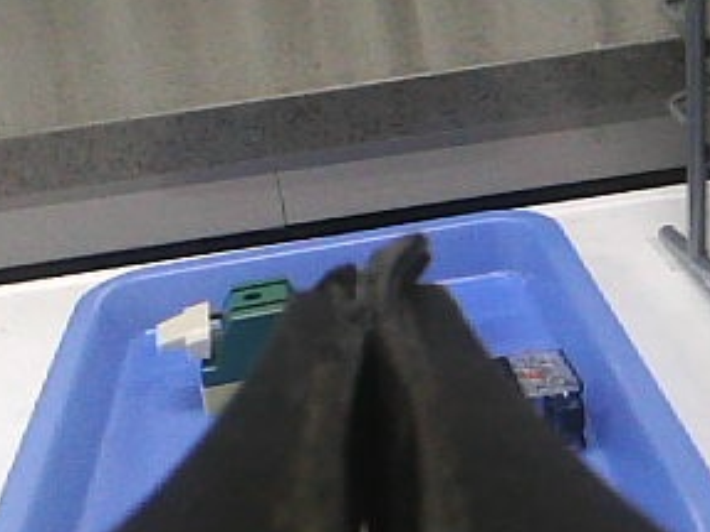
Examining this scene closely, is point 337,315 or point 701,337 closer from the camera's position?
point 337,315

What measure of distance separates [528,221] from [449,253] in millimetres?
47

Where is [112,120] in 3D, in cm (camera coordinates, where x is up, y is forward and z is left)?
(9.0, 74.6, 15.0)

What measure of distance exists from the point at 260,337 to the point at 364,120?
221 millimetres

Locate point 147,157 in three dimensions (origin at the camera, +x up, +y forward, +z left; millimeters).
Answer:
(67, 754, 129)

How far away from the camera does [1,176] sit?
2.484 feet

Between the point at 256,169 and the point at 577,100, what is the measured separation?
20.5 cm

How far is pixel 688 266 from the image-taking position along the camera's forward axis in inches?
25.44

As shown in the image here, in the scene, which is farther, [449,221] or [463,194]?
[463,194]

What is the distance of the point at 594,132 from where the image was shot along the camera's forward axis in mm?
754

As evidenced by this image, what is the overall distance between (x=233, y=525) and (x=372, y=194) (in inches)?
27.32

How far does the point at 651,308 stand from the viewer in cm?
62.2

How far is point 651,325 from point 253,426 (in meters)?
0.53

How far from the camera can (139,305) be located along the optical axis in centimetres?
66.9

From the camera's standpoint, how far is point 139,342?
26.00 inches

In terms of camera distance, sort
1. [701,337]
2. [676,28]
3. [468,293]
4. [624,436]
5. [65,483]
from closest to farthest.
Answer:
[624,436] < [65,483] < [701,337] < [468,293] < [676,28]

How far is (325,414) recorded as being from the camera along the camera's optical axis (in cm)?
9.6

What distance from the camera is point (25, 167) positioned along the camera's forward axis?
75.4 cm

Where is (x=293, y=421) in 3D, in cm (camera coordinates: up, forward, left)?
(-1.1, 9.4, 0.5)

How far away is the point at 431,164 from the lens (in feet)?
2.50

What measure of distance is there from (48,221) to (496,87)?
0.29 m

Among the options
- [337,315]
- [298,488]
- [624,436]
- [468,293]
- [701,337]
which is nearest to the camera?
[298,488]

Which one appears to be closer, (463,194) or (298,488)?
(298,488)
